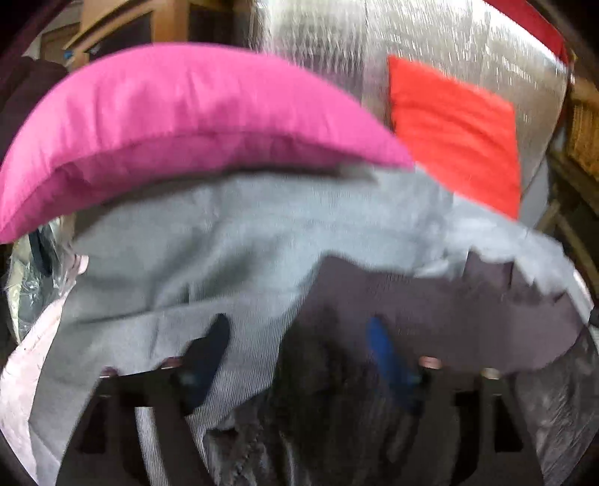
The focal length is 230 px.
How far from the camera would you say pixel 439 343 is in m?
0.145

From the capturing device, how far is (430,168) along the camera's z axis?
366 millimetres

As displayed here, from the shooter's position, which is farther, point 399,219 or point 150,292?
point 399,219

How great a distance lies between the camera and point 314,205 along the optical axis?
20.3 cm

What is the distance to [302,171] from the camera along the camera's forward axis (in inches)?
8.14

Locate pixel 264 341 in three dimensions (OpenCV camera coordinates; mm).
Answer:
(-26, 62, 162)

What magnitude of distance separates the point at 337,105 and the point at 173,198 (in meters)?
0.163

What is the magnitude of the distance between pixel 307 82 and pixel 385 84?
48.5 centimetres

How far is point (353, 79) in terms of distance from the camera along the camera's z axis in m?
0.451

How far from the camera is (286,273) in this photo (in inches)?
7.54

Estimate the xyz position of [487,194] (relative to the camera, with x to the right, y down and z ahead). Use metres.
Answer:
(0.407, -0.135, 0.357)

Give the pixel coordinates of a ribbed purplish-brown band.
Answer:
[468, 329]

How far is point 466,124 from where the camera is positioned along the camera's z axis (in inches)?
13.89

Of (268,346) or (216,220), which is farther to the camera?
(216,220)

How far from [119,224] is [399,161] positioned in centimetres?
27.1

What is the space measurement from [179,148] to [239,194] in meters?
0.082

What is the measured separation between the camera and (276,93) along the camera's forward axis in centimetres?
12.2
